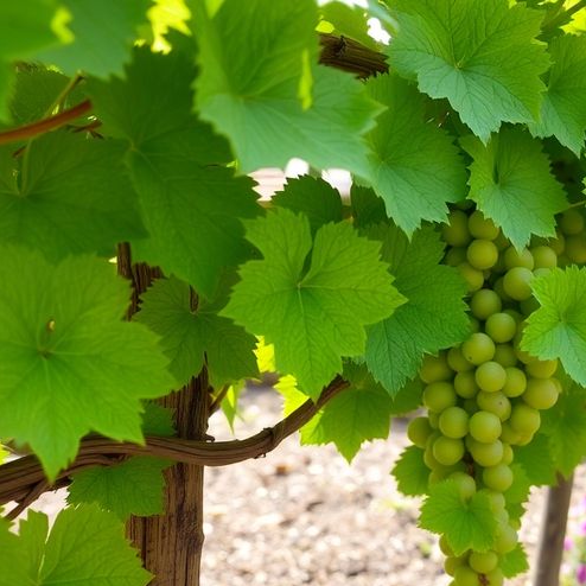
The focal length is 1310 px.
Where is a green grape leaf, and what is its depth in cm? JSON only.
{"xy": [177, 170], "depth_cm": 73.7}
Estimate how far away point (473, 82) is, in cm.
82.4
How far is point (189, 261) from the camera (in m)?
0.737
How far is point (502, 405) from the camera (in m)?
0.849
